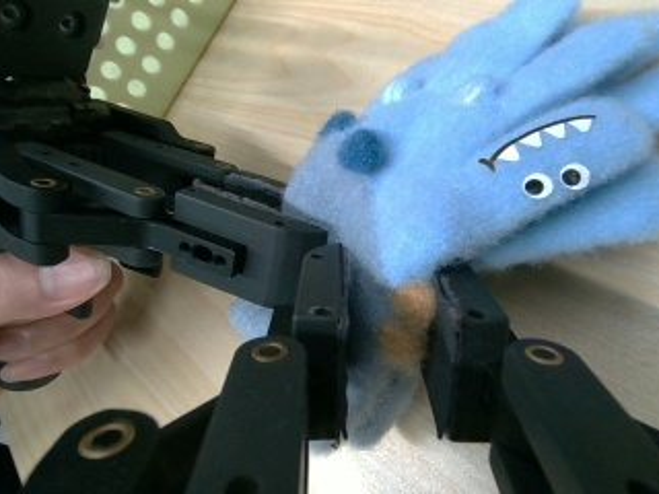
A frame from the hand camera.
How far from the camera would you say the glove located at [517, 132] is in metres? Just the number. 0.086
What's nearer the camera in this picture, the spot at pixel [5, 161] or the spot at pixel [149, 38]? spot at pixel [5, 161]
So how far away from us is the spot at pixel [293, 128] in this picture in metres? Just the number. 0.195
